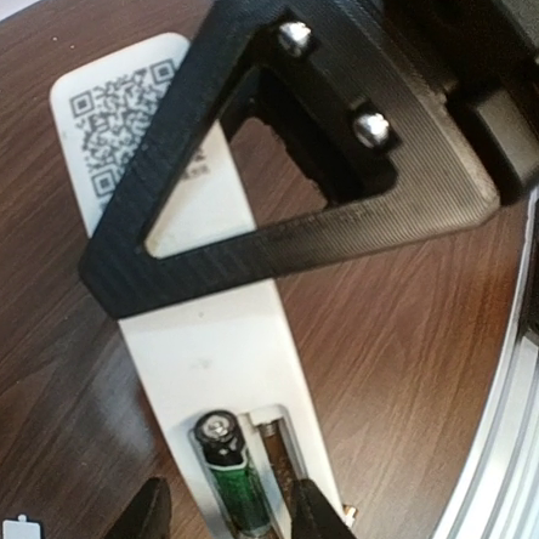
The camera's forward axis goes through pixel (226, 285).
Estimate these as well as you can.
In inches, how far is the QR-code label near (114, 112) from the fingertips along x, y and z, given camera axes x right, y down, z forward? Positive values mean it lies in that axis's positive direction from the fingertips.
-1.0, -3.6, -0.5

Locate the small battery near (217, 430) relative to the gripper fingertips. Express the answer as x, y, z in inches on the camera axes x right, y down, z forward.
-0.1, -0.9, -0.3

